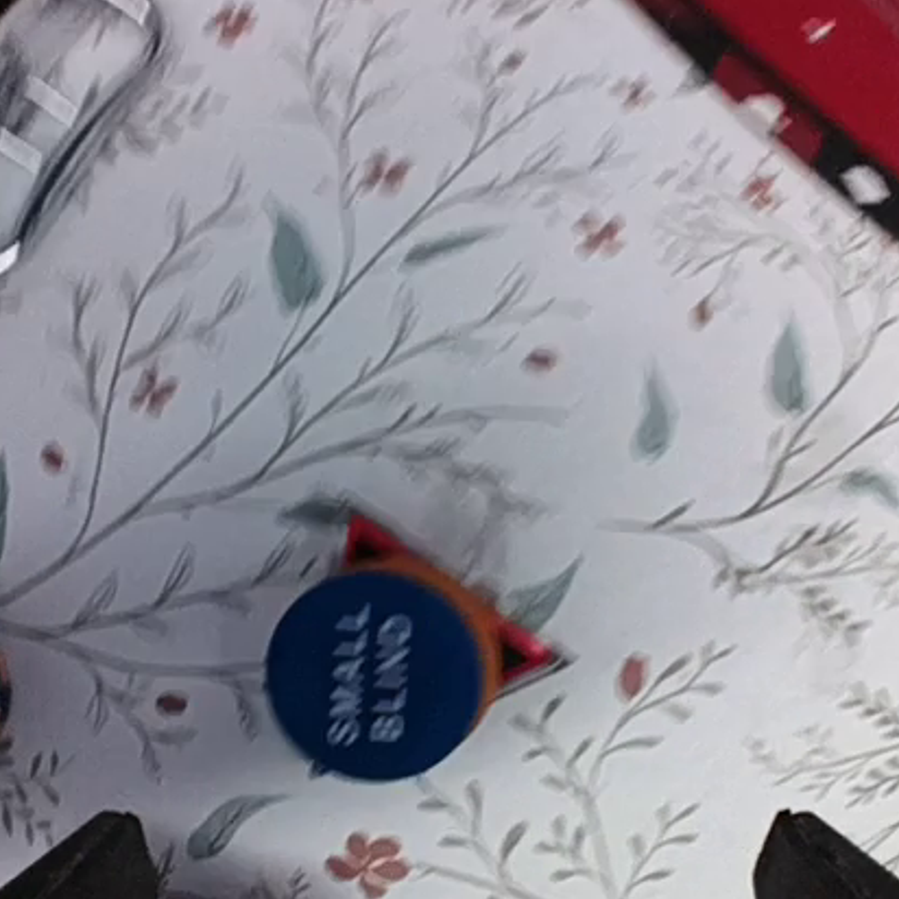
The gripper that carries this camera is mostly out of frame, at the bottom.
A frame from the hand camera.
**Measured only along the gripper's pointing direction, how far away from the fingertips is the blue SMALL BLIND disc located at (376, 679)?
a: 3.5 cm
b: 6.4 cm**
b: 6.4 cm

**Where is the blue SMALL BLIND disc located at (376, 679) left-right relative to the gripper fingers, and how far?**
1.7 cm left

